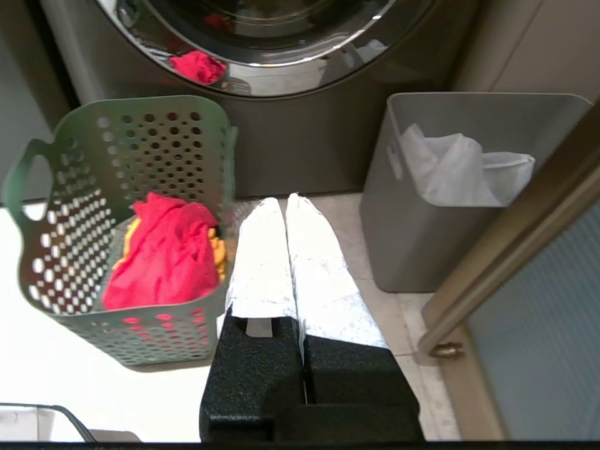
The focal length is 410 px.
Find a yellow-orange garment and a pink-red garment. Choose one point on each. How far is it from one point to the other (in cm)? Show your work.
Yellow-orange garment: pixel (219, 250), depth: about 73.6 cm
Pink-red garment: pixel (197, 66), depth: about 65.2 cm
Gap in the image plane: about 30.5 cm
Depth gap = 73.6 - 65.2 = 8.4 cm
Straight-line distance = sqrt(gap in the image plane^2 + depth gap^2) = sqrt(30.5^2 + 8.4^2) = 31.6 cm
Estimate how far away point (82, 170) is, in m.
0.698
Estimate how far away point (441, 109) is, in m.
0.718
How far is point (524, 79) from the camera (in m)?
0.695
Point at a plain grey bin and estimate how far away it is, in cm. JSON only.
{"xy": [422, 235], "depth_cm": 63.1}
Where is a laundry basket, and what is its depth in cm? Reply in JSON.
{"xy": [136, 147], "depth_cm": 74.8}
